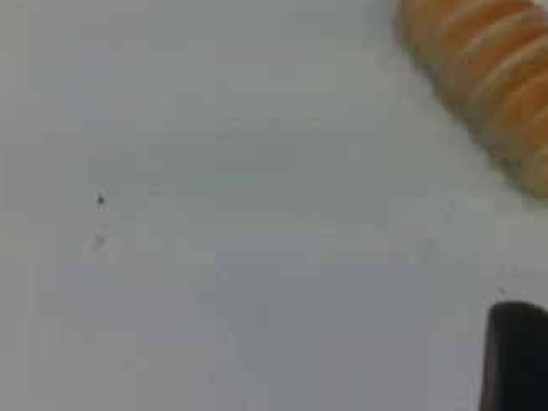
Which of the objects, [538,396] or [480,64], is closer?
[538,396]

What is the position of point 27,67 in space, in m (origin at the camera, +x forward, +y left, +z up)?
(0.518, 0.123, 0.070)

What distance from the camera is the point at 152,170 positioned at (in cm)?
49.5

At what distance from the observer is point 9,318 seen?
46.9cm

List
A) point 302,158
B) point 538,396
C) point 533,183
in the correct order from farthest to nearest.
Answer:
point 302,158
point 533,183
point 538,396

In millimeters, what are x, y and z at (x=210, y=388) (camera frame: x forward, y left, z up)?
(455, 27, -80)

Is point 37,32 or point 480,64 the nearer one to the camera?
point 480,64

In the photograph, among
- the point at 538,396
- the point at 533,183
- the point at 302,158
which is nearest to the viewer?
the point at 538,396

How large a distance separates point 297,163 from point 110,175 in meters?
0.09

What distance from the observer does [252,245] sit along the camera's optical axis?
480mm

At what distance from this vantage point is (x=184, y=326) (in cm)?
46.5

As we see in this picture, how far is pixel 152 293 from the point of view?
472 millimetres

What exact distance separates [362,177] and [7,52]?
0.625 feet

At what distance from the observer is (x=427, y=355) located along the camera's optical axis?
458mm

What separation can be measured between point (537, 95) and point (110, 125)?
20.6 centimetres

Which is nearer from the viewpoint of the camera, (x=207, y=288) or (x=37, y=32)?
(x=207, y=288)

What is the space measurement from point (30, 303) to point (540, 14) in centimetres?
27.5

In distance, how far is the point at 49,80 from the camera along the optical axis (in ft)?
1.69

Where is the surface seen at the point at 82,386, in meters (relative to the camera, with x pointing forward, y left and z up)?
(0.456, 0.083, -0.078)

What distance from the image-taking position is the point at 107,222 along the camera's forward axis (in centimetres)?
48.6

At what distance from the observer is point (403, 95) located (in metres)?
0.51

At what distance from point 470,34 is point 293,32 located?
9.6cm

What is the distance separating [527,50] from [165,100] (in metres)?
0.18
